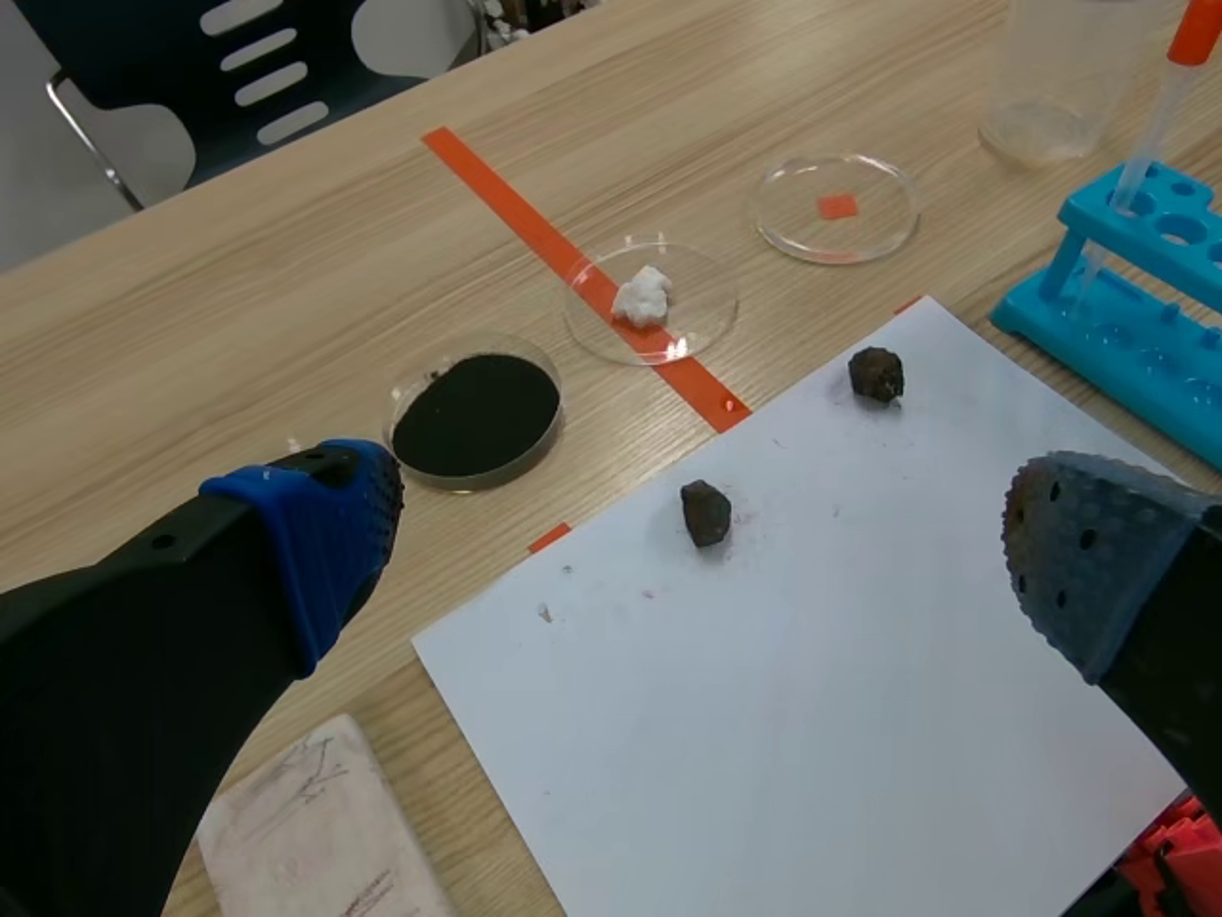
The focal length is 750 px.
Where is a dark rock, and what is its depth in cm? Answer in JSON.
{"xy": [707, 511], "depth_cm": 30.8}
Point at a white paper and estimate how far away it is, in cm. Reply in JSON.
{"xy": [804, 669], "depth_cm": 28.5}
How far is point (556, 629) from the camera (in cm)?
30.3
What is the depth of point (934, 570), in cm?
30.3
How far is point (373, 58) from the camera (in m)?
1.11
